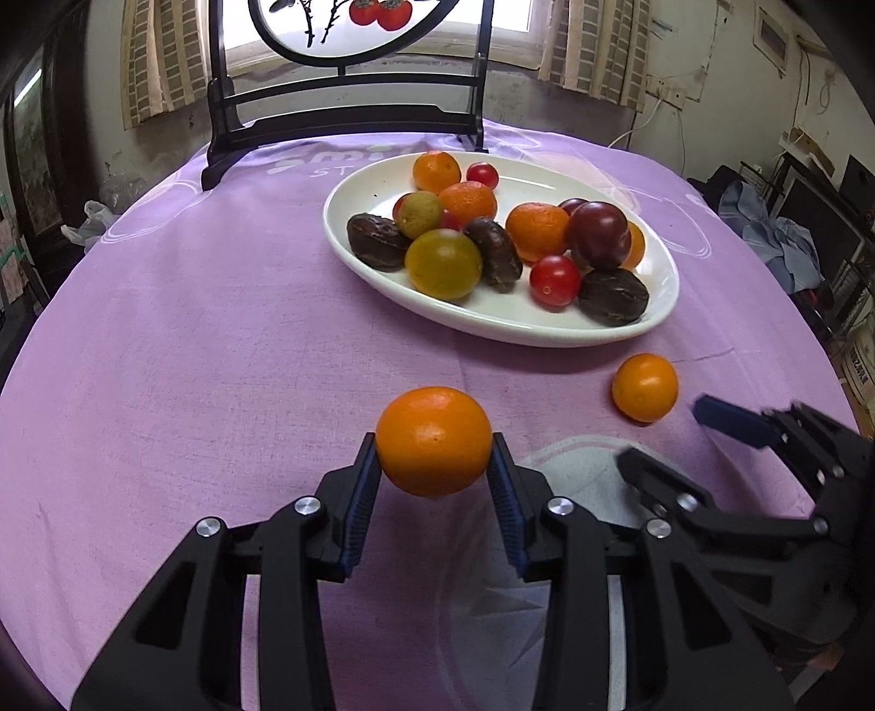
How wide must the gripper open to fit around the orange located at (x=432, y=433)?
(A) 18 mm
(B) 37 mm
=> (B)
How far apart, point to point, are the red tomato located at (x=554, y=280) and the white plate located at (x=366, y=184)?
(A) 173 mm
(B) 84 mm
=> (A)
